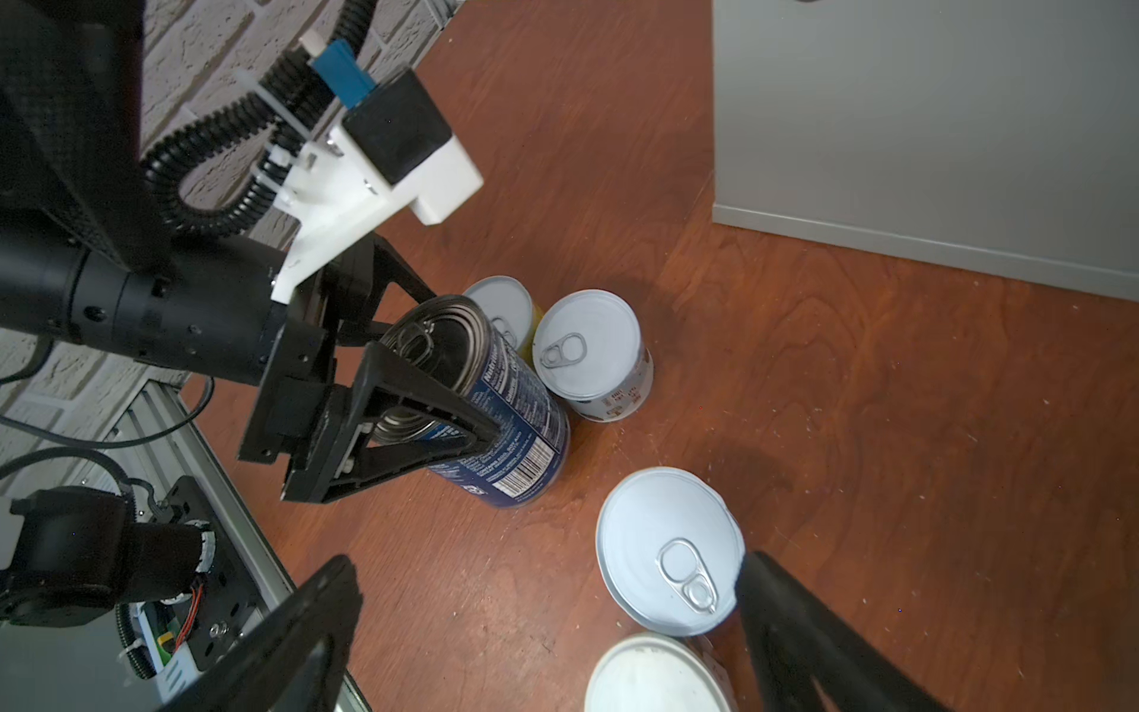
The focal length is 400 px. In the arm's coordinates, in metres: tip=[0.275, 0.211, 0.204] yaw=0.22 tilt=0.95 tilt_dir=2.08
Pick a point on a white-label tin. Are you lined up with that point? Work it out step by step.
White-label tin: at (586, 352)
Going straight down, the gripper lands at: (640, 555)
Error right in the image ≈ -0.024 m
Error up in the image ≈ 0.115 m
Image right, in the arm's axes = (cos(yaw), sin(yaw)) = (cos(0.22), sin(0.22)) = (0.976, 0.218)
Image up, in the arm's axes = (-sin(yaw), cos(yaw)) = (-0.218, 0.976)
Move = error right × image right + error up × image up = -0.024 × (0.976, 0.218) + 0.115 × (-0.218, 0.976) = (-0.048, 0.107) m
Goal = tip + move = (0.275, 0.211) + (-0.048, 0.107) = (0.227, 0.318) m
Length of the move = √((-0.048)² + 0.107²) = 0.117 m
Lined up (within 0.02 m)? 0.117 ≥ 0.02, so no
